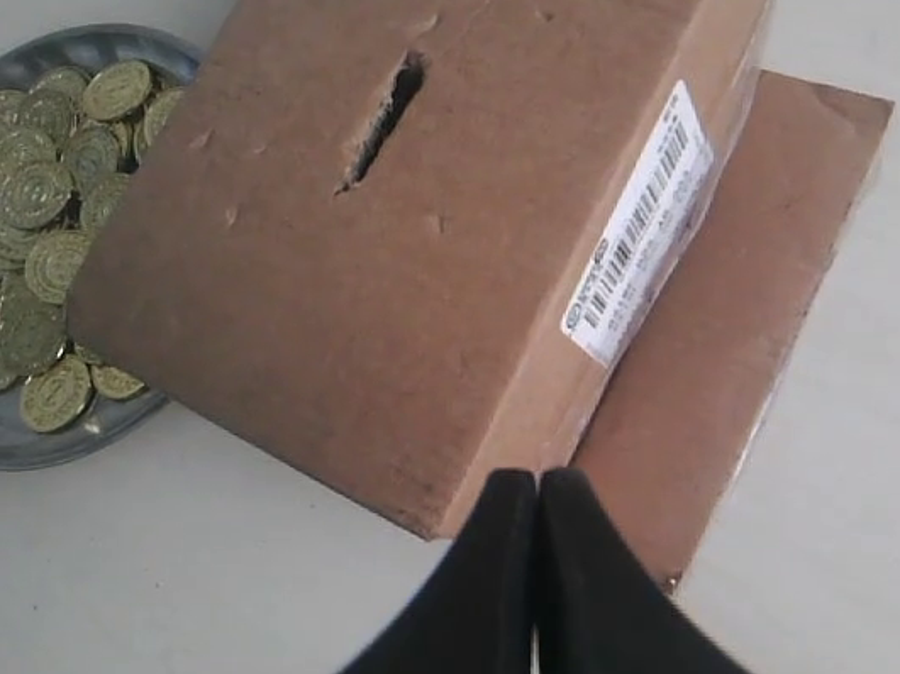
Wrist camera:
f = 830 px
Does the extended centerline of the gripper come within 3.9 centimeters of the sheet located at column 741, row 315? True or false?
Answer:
false
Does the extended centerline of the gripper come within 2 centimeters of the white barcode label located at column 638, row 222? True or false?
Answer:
false
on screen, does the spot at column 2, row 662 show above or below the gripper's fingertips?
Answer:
below
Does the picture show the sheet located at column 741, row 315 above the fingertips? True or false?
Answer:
true
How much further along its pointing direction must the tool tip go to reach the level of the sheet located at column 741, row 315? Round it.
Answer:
7 inches
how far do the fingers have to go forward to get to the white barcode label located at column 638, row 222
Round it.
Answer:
5 inches
